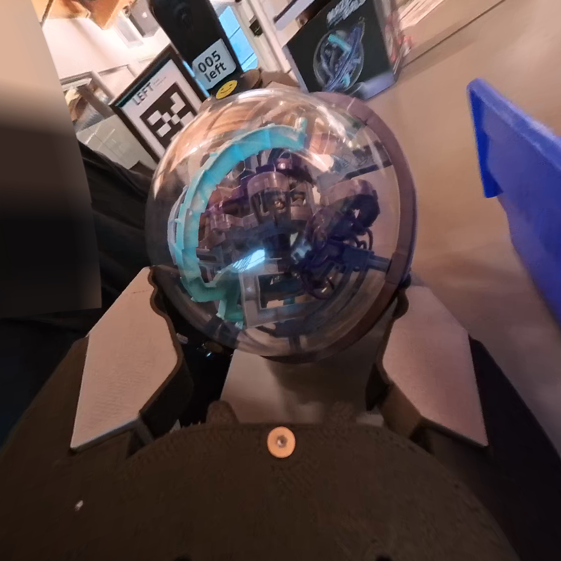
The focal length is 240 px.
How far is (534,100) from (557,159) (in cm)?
27.1

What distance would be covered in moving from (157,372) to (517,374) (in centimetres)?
15.6

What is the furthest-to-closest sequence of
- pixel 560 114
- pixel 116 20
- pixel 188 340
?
1. pixel 116 20
2. pixel 188 340
3. pixel 560 114

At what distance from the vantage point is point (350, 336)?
109 mm

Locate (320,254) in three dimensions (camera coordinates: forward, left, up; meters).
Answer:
(0.101, -0.017, 0.011)

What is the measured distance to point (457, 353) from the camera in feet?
0.24

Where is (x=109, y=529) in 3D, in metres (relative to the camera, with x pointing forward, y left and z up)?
(0.039, 0.028, -0.041)

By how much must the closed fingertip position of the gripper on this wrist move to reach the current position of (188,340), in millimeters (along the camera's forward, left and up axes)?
(159, 121, -94)

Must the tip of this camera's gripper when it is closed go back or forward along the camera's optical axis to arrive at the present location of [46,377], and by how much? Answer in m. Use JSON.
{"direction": "forward", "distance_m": 0.055}

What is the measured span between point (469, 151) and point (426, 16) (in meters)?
0.76

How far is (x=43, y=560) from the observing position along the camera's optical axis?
0.126ft

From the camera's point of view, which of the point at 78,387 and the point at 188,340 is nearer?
the point at 78,387

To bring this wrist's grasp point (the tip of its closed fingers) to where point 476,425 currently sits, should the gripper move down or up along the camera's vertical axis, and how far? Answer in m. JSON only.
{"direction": "down", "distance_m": 0.049}

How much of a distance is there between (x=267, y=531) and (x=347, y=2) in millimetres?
626

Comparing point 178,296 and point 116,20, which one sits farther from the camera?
point 116,20

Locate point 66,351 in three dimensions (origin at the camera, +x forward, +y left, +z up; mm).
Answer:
(227, 206, -68)

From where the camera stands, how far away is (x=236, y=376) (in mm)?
213

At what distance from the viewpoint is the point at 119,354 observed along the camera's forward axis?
0.07 metres

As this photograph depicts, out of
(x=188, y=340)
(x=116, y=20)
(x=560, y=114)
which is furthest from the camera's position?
(x=116, y=20)

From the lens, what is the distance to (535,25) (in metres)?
0.30

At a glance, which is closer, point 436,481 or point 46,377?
point 436,481

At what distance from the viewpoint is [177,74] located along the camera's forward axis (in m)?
0.67

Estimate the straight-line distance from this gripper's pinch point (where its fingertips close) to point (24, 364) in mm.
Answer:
239

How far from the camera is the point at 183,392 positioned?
0.07 m

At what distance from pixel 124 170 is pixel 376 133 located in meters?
0.34

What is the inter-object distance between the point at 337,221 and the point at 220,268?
55mm

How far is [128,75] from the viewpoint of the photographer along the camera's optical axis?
439.3cm
